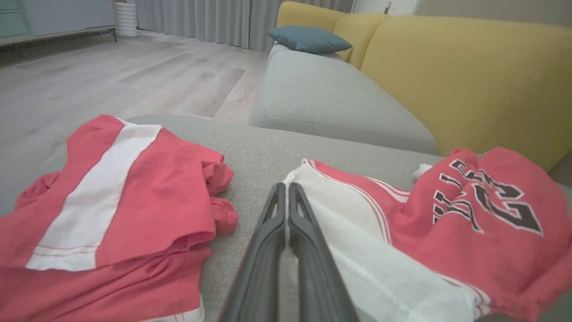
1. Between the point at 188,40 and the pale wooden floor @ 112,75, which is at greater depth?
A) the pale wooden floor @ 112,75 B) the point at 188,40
B) the point at 188,40
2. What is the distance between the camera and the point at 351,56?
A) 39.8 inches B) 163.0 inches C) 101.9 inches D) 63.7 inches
D) 63.7 inches
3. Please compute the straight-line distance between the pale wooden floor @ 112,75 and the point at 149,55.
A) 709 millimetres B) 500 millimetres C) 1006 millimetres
A) 709 millimetres
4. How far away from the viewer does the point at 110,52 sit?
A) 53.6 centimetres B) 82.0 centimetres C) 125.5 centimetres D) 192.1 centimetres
D) 192.1 centimetres
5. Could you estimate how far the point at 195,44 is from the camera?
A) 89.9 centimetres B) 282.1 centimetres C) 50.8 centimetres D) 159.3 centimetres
B) 282.1 centimetres
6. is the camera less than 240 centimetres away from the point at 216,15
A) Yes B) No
B) No
